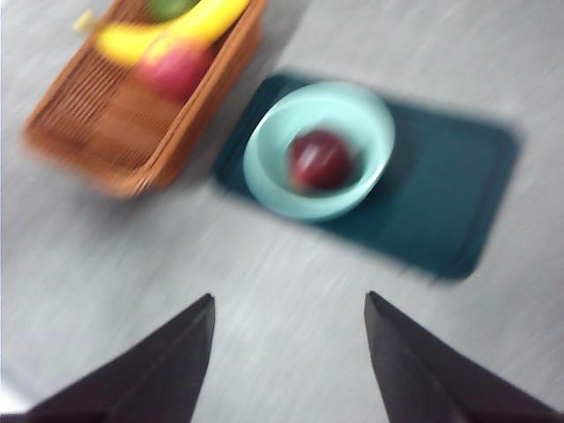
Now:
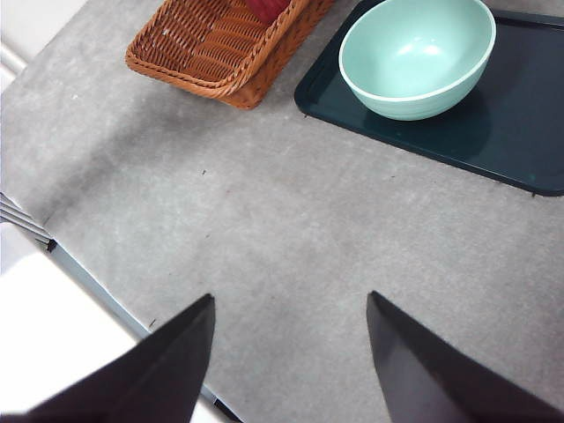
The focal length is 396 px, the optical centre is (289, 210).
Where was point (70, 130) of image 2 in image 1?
out of view
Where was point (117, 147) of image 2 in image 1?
[20, 232]
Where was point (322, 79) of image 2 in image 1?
[236, 157]
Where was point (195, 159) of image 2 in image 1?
[110, 245]
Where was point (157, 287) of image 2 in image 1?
hidden
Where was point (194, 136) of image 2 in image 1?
[107, 218]
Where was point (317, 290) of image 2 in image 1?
[251, 385]
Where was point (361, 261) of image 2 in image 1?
[291, 351]
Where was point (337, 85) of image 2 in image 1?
hidden
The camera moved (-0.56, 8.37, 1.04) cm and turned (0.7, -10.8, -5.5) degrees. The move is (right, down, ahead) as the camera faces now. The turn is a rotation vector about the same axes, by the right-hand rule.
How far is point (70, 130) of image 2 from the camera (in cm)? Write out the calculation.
In image 1: out of view, so can't triangulate
Depth by eye ≈ 55.0 cm
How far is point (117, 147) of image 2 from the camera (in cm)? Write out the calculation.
In image 1: (20, 232)
Lens distortion: small
Without the rotation = (20, 232) rotated by (-0.7, 10.8, 5.5) degrees = (117, 214)
Parallax in y = 214 − 147 = 67 px
Pixels from centre = 214 − 210 = 4 px
Depth = (focal length × move down − pixels from centre × move ahead) / parallax = (396 × 8.37 − 4 × 1.04) / 67 = (3314.52 − 4.16) / 67 = 3310.36 / 67 = 49.4 cm
